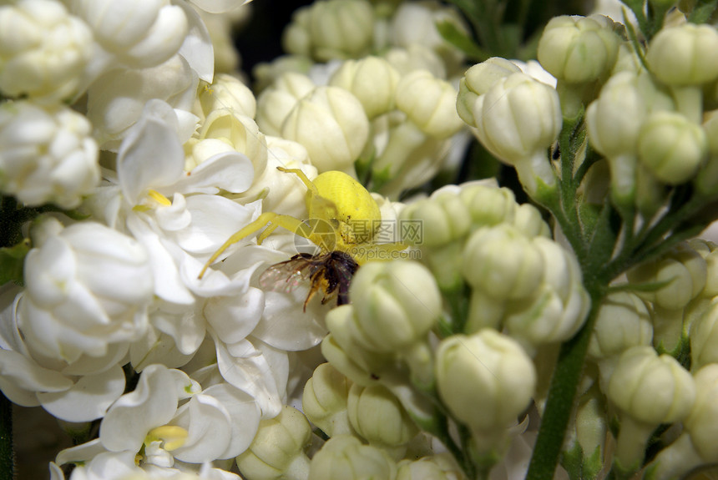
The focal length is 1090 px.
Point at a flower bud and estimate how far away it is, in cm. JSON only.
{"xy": [83, 290], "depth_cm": 8.3}
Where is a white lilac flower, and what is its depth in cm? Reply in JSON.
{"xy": [174, 422], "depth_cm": 9.9}
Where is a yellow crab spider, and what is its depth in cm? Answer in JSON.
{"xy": [327, 219], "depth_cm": 10.8}
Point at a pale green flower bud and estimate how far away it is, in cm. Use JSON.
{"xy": [646, 398], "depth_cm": 8.6}
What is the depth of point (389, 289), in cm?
8.4
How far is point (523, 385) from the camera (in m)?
0.080
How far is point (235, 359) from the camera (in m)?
0.100
